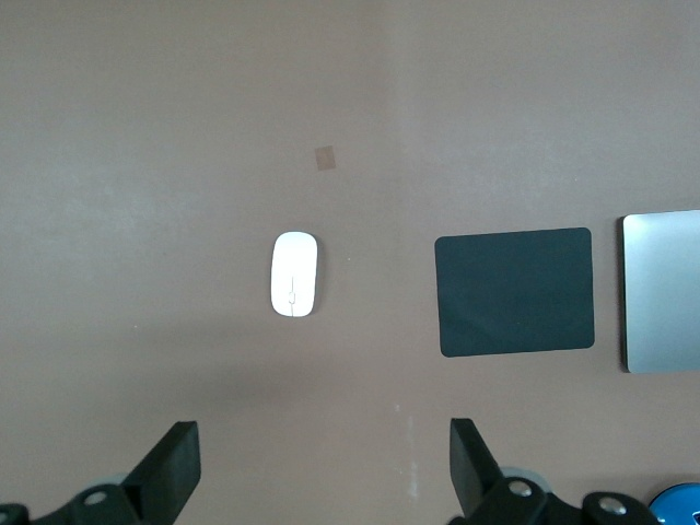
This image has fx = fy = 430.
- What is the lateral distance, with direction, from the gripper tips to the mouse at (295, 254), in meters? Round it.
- Should be 0.07 m to the left.
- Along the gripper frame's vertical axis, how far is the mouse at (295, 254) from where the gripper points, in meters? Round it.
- Go 0.04 m up.
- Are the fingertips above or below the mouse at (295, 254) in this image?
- The fingertips appear below the mouse at (295, 254) in the image.
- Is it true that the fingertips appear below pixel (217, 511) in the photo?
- No.
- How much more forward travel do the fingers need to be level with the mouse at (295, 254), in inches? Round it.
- Looks like 16 in.
